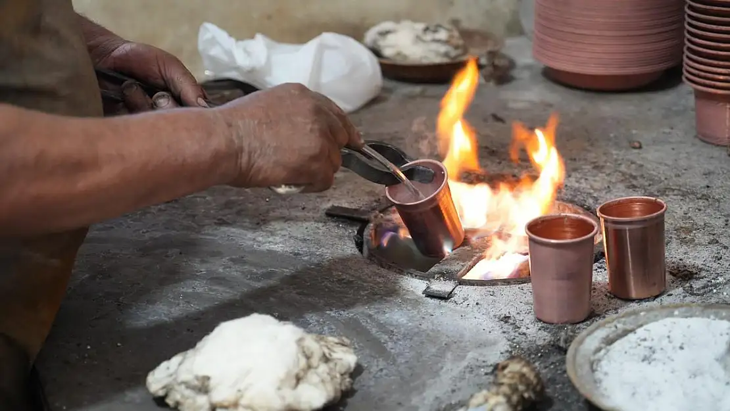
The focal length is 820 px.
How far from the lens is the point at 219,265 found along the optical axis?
228cm

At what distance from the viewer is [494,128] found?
3295mm

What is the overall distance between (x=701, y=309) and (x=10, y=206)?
1.39m

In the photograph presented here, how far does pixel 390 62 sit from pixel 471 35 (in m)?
0.56

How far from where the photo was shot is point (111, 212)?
157 cm

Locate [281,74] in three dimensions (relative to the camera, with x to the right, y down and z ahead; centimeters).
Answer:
(-37, -58, 363)

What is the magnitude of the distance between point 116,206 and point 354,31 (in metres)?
3.05

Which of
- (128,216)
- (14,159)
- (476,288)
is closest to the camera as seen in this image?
(14,159)

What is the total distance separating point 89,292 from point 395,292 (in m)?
0.81

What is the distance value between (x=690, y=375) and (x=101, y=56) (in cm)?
187

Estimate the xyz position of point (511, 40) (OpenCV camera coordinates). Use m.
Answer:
(0.81, -0.91, 4.54)

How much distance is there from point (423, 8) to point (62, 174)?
3.27 meters

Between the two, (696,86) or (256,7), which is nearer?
(696,86)

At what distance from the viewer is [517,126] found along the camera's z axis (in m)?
3.29

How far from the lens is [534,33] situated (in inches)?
148

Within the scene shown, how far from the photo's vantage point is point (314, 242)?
2404mm

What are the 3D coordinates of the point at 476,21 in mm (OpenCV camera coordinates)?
(612, -1011, 4520)

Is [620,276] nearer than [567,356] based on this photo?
No

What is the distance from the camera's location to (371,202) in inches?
106

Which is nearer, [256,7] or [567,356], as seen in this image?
[567,356]

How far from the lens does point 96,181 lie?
1.51 meters

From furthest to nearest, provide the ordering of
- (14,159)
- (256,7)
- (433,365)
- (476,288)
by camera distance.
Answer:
(256,7)
(476,288)
(433,365)
(14,159)

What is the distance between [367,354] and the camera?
6.03ft
